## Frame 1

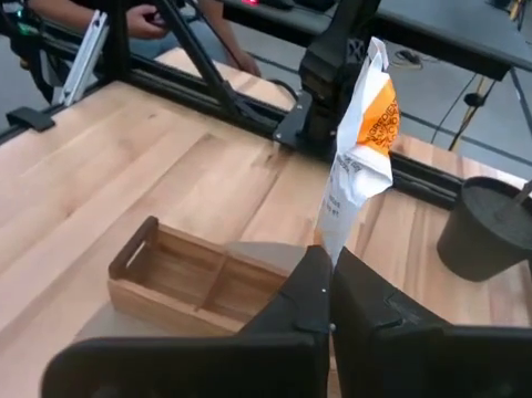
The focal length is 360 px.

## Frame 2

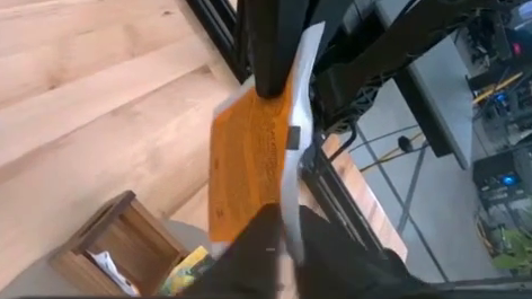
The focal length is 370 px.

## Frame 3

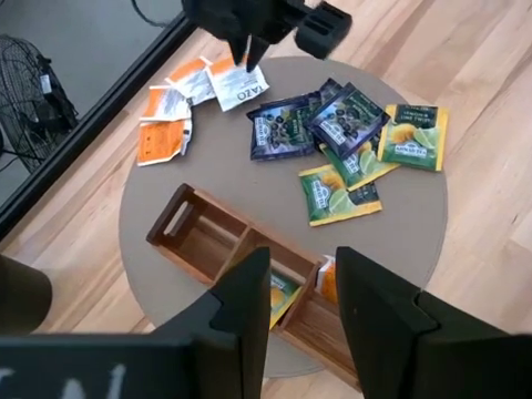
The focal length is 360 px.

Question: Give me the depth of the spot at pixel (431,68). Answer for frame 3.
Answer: 41.1 cm.

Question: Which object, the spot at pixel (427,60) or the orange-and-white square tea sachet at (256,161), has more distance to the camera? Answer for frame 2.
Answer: The spot at pixel (427,60).

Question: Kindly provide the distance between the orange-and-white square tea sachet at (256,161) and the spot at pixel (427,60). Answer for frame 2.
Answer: 94.6 cm.

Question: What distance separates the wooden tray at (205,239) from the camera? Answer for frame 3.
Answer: 40.2 cm.

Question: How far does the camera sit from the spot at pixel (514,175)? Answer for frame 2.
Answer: 442.3 cm.

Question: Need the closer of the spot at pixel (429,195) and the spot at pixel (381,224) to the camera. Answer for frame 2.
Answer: The spot at pixel (381,224).

